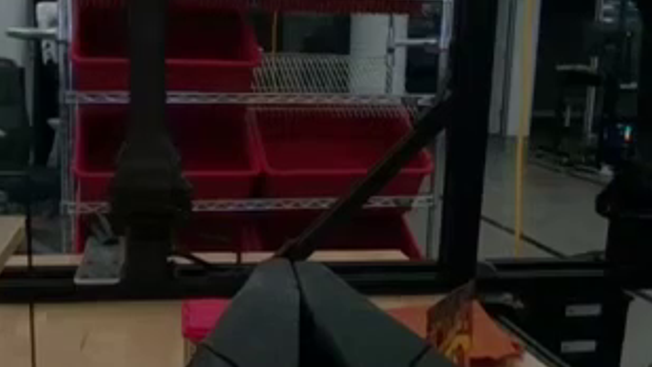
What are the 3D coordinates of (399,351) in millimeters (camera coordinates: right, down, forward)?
(8, 18, 75)

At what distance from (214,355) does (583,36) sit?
219.40 inches

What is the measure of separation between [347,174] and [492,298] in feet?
4.594

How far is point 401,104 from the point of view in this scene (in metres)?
2.361

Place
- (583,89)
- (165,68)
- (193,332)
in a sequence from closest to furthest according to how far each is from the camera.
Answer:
(193,332) < (165,68) < (583,89)

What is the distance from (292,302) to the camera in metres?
0.088

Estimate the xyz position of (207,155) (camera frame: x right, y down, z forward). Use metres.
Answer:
(-0.394, -0.094, 2.221)

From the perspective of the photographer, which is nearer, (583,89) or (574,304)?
(574,304)

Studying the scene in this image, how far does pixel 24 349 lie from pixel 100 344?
0.069 m

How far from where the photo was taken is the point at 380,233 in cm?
228.1

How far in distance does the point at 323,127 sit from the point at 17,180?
1599 millimetres

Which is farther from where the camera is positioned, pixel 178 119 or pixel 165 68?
pixel 178 119

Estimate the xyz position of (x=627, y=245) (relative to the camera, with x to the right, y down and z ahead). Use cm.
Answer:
(36.6, 7.6, 89.4)

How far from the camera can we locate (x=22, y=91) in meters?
3.188

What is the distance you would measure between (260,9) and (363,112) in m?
0.506

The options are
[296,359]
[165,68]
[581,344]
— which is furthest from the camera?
[581,344]

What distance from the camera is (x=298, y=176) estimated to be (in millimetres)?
2173

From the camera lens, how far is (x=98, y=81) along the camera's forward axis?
1950mm

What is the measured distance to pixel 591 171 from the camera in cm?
534.9

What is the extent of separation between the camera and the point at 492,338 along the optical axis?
673 millimetres

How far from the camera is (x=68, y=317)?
2.217 feet

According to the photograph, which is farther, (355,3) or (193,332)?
(355,3)

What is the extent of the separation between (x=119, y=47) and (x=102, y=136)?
276mm
